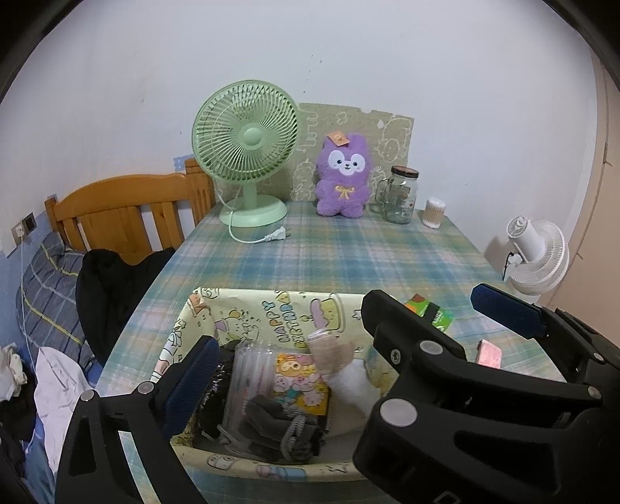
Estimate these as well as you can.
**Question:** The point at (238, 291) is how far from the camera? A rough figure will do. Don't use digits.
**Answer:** Twenty-one centimetres

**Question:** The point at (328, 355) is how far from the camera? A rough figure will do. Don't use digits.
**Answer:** Eighteen centimetres

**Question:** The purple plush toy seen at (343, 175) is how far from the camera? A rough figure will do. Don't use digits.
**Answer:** Fifty-three centimetres

